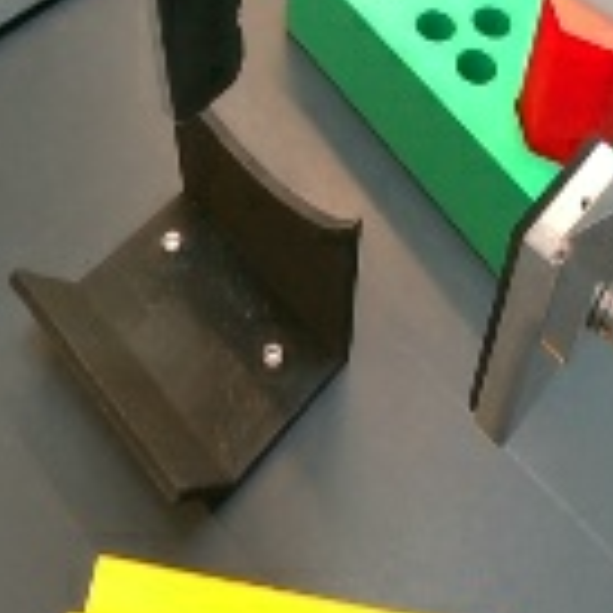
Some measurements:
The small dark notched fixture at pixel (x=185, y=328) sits 342 mm from the camera.
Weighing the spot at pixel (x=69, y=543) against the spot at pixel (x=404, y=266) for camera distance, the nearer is the spot at pixel (x=69, y=543).
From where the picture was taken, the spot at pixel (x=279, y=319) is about 345 mm away.
